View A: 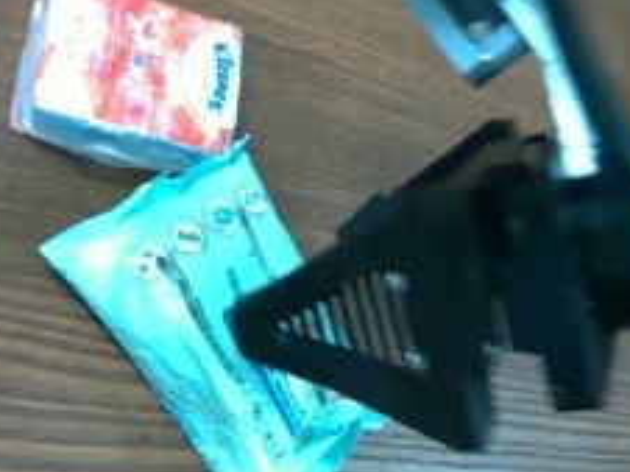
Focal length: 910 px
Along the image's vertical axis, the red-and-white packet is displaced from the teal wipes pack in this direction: up.
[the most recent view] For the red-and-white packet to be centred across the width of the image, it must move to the right.
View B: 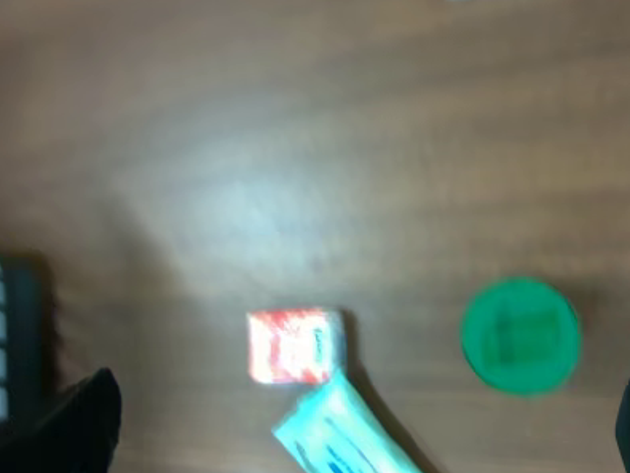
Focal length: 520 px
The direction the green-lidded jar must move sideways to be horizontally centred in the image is left.
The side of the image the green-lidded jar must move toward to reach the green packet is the left.
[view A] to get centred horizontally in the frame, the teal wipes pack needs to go right.
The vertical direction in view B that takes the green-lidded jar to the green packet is down.
